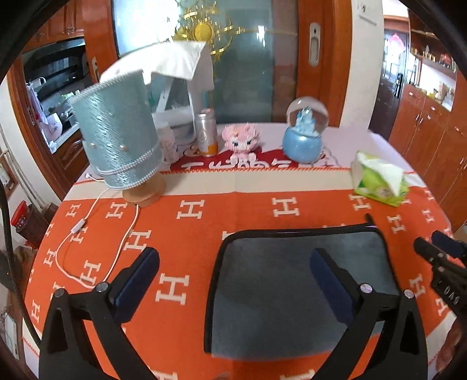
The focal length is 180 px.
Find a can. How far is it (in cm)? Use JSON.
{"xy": [205, 131], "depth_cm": 39.8}
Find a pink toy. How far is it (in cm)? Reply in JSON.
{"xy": [241, 140], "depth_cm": 38.1}
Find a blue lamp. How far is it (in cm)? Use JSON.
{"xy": [117, 137], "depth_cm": 21.7}
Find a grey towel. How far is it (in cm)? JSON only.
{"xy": [294, 289], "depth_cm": 20.5}
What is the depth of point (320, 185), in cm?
35.3
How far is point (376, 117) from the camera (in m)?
0.64
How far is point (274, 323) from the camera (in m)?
0.17
